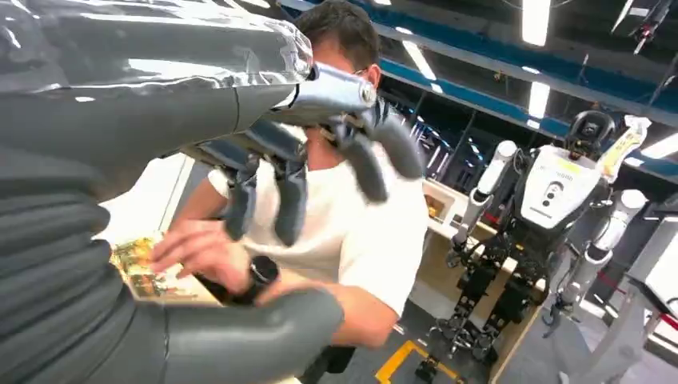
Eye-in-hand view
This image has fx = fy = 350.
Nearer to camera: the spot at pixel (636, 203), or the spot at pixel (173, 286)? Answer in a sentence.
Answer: That's the spot at pixel (173, 286).
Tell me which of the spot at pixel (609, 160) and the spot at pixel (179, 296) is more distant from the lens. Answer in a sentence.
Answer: The spot at pixel (609, 160) lies farther out.
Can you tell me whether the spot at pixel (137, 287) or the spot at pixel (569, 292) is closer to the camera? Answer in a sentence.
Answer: That's the spot at pixel (137, 287).
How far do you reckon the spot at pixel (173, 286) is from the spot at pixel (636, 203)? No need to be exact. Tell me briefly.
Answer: About 1821 mm apart.
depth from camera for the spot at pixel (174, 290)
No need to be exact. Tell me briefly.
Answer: 510 mm, roughly.
